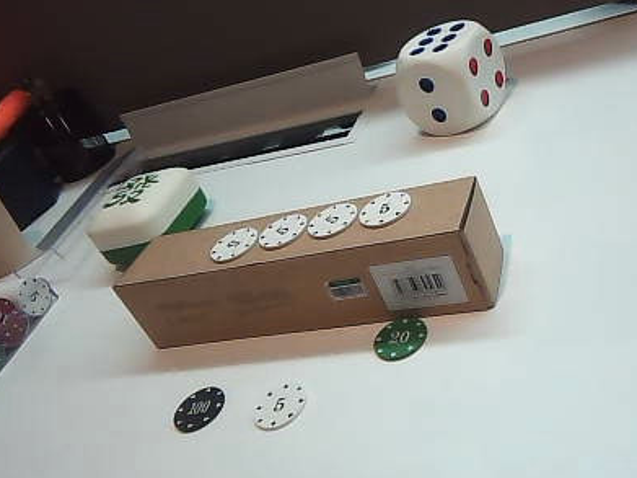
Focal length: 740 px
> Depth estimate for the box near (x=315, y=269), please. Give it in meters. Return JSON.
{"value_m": 0.52}
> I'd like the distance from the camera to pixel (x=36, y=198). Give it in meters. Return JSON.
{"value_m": 1.02}
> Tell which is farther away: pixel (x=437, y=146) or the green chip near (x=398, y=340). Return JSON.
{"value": "pixel (x=437, y=146)"}
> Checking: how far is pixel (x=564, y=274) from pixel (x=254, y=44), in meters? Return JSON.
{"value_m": 0.58}
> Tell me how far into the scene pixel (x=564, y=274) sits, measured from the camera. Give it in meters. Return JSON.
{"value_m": 0.48}
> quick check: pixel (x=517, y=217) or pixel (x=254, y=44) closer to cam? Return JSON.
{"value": "pixel (x=517, y=217)"}
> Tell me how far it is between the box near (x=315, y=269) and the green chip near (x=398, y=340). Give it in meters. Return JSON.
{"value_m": 0.08}
